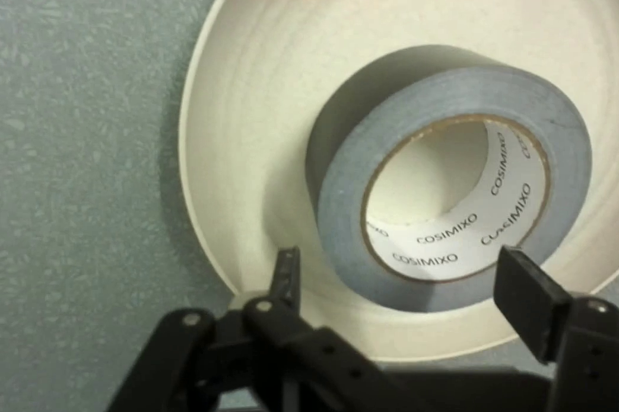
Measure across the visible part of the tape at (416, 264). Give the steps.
Real span ≈ 12.1 cm
Opposite edges: (309, 138), (570, 228)
Span in pixels = √((570 − 309)² + (228 − 138)²) = 276 px
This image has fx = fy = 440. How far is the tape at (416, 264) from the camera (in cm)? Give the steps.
Depth = focal length × real span ÷ span in pixels = 440 × 12.1 ÷ 276 = 19.3 cm
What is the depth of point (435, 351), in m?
0.244
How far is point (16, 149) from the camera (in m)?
0.206
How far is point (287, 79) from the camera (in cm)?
19.4
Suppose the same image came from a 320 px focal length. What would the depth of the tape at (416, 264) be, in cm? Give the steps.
Depth = focal length × real span ÷ span in pixels = 320 × 12.1 ÷ 276 = 14.0 cm
